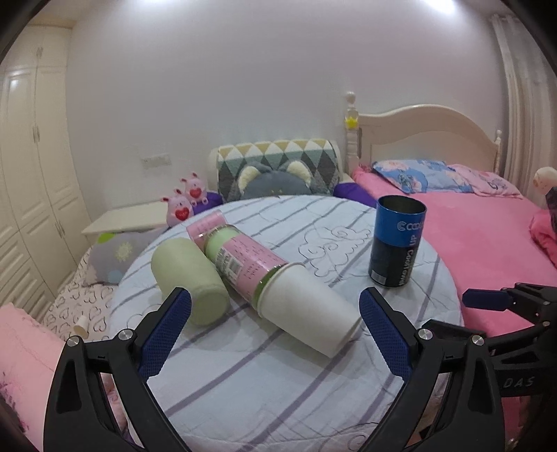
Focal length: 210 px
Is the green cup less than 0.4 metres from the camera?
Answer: yes
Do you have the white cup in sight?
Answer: yes
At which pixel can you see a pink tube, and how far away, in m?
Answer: (243,261), 0.237 metres
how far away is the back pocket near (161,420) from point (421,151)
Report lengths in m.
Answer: This photo doesn't show any back pocket.
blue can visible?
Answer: yes
